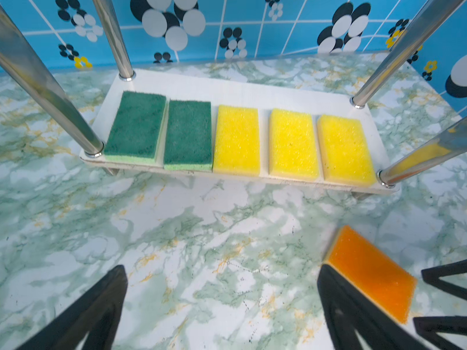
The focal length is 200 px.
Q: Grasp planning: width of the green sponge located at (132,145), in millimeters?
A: About 74 mm.
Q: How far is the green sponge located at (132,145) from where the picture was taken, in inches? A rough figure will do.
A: About 11 in.
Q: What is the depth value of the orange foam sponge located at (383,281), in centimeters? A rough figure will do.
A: About 29 cm.
